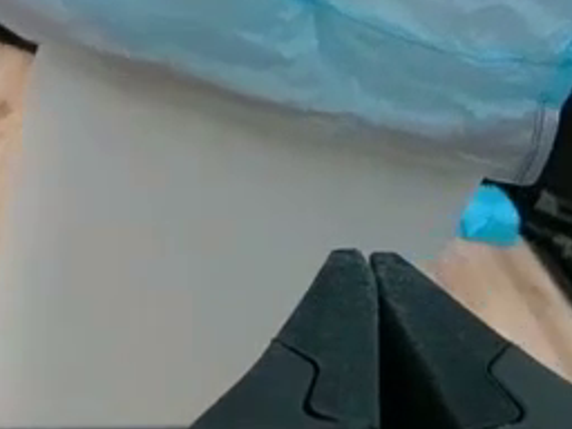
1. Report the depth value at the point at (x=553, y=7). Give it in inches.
8.0 inches
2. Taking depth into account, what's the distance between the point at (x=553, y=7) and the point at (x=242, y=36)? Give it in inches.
3.6 inches
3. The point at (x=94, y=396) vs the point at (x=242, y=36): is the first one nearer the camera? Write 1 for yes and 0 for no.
0
